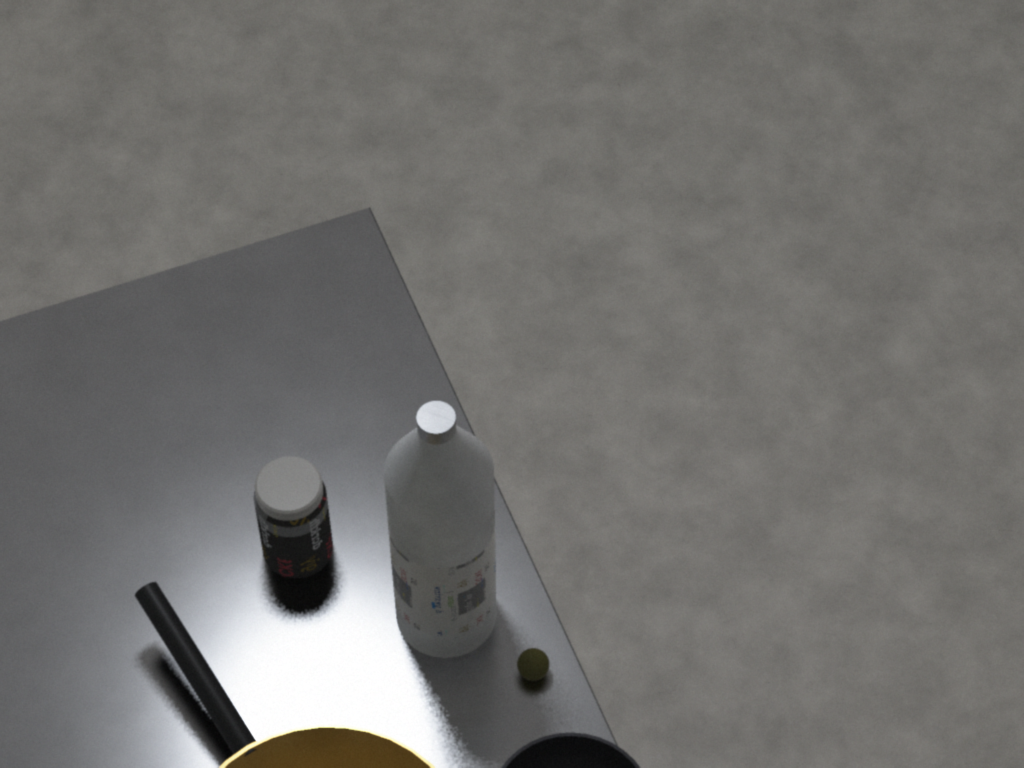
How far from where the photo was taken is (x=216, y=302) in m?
2.33

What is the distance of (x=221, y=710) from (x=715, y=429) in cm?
116.3

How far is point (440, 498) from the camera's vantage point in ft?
6.27

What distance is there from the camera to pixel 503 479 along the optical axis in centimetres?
301.6

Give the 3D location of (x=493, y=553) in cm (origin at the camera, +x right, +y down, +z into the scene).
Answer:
(-1.5, 14.1, 202.8)

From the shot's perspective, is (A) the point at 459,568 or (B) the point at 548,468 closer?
(A) the point at 459,568

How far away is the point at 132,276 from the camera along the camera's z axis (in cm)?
319.3

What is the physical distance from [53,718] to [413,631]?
12.39 inches

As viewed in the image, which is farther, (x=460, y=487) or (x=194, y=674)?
(x=194, y=674)

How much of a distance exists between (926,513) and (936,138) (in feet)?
1.97

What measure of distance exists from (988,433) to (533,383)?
0.57m

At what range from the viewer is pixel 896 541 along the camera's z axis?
296.4cm

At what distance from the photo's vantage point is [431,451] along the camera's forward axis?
6.204 ft

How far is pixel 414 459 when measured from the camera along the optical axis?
1903mm

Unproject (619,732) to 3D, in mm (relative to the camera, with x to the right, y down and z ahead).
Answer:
(124, 402, 2822)

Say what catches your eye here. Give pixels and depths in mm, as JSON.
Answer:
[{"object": "ball", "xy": [533, 664], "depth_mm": 2078}]

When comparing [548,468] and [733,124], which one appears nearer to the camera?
[548,468]

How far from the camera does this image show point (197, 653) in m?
2.05
